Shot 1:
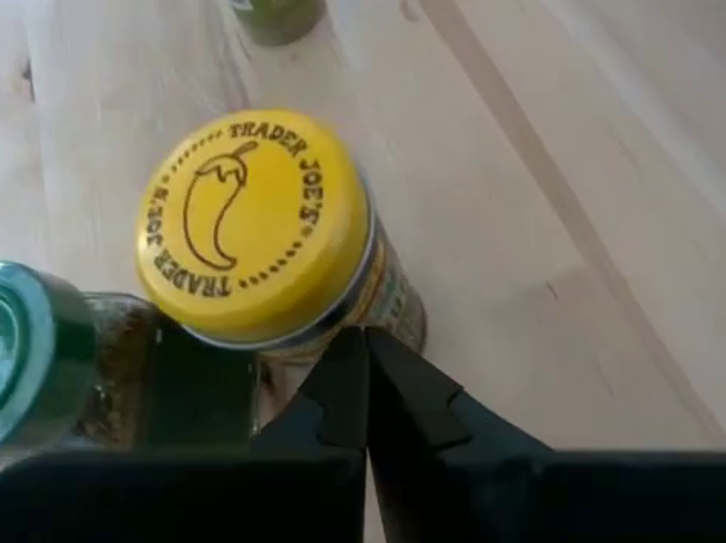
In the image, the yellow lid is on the left.
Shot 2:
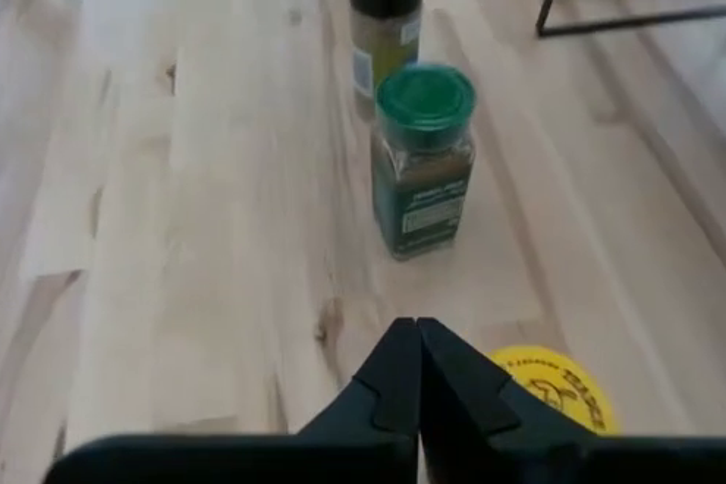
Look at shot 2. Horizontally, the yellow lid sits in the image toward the right.
